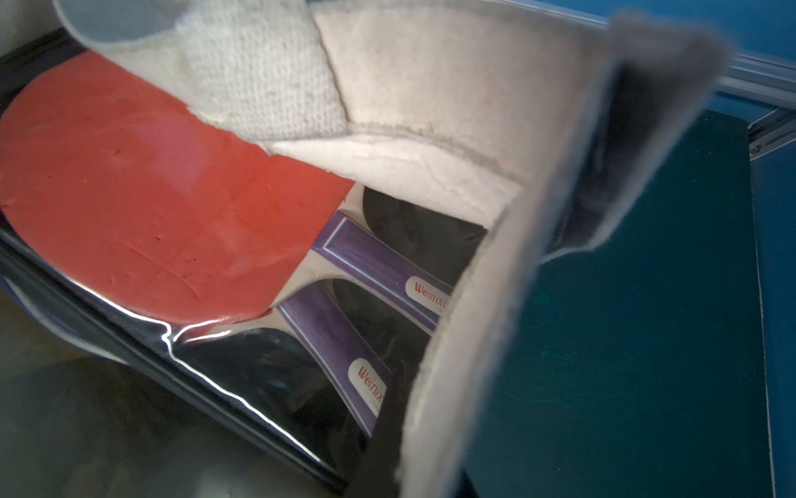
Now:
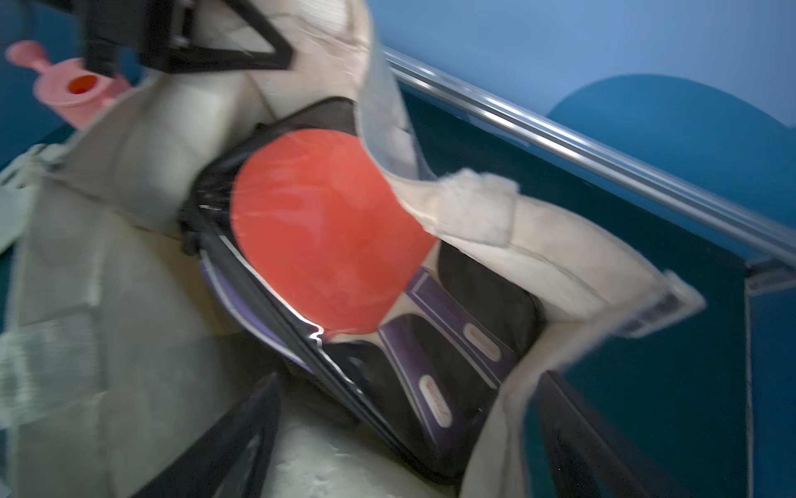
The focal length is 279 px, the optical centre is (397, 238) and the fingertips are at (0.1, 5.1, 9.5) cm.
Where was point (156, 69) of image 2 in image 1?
out of view
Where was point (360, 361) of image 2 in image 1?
[258, 360]
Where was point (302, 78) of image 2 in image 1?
out of view
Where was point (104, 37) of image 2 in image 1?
out of view
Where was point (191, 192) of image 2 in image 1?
out of view
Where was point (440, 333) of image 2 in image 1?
[375, 296]
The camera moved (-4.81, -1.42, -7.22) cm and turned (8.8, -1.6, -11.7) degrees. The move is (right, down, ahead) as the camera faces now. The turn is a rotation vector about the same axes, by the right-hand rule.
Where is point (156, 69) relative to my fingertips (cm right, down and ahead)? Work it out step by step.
In image 1: out of view, so can't triangulate
Estimated depth: about 16.4 cm
Right of the camera: about -14.2 cm
Down from the camera: about -9.3 cm
From the fingertips = (right, down, depth) - fingertips = (-14.2, -9.3, 16.4) - (0.1, 5.1, 9.5) = (-14.3, -14.4, 6.9) cm
Between the fingers? no
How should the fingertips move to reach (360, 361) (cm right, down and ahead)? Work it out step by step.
In image 1: (258, 360)
Lens distortion: small
With the camera's turn undone = (258, 360) rotated by (-8.8, 1.6, 11.7) degrees = (230, 379)
Disparity in x = 230 - 360 = -130 px
Pixels from centre = 230 - 397 = -167 px
Depth = (focal length * move right - pixels from centre * move ahead) / disparity = (279 * (-4.81) - (-167) * (-7.22)) / (-130) = (-1341.99 - 1205.74) / (-130) = -2547.73 / (-130) = 19.6 cm
Right of the camera: about -2.6 cm
Down from the camera: about 8.1 cm
From the fingertips = (right, down, depth) - fingertips = (-2.6, 8.1, 19.6) - (0.1, 5.1, 9.5) = (-2.7, 3.0, 10.1) cm
Between the fingers? no
